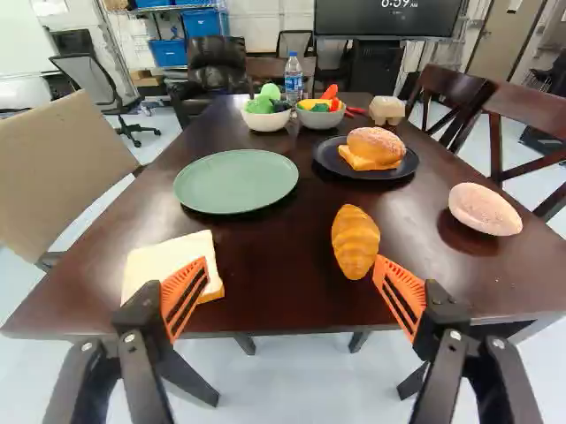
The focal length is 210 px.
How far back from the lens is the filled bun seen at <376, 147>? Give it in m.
0.44 meters

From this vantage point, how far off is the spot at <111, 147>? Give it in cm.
70 centimeters

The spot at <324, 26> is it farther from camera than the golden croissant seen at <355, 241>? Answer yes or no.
yes

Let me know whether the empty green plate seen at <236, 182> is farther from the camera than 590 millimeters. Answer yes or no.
no

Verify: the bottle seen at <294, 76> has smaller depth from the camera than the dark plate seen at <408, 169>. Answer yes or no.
no

